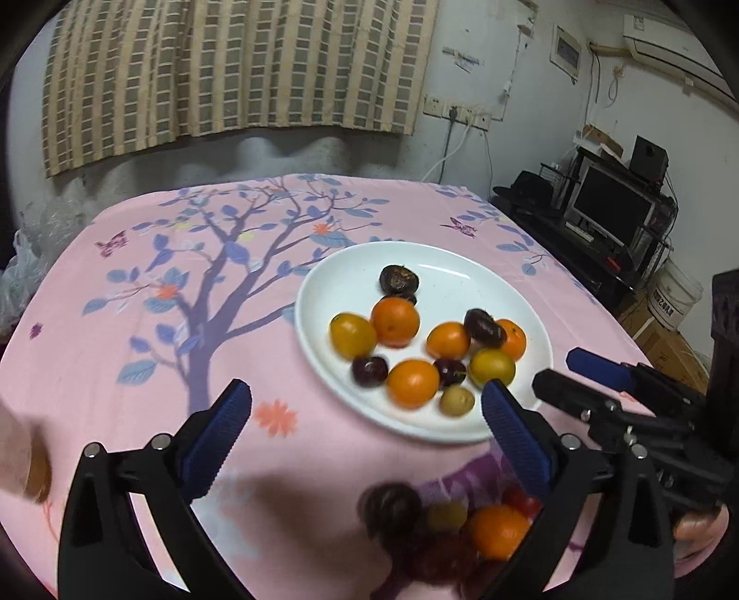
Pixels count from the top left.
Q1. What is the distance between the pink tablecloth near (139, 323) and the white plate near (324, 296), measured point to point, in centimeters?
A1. 20 cm

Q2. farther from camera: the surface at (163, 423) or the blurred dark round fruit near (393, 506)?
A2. The surface at (163, 423)

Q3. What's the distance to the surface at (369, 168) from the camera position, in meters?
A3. 1.02 m

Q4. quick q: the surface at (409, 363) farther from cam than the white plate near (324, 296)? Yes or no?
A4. No

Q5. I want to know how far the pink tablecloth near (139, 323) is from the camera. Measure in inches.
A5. 9 in

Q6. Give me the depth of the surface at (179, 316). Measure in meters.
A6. 0.25 m

